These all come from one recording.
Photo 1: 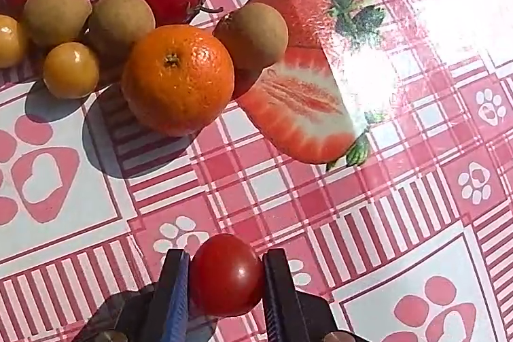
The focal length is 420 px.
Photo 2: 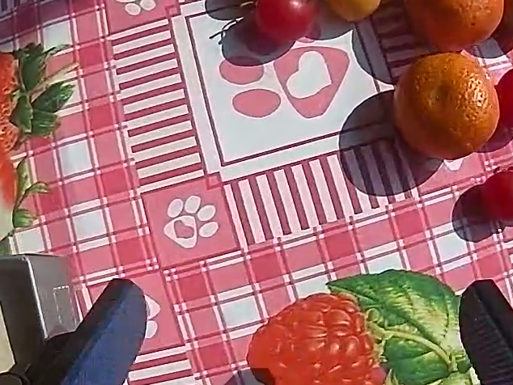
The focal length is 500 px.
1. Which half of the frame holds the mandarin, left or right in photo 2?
Right.
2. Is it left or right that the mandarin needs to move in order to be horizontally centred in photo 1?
Right.
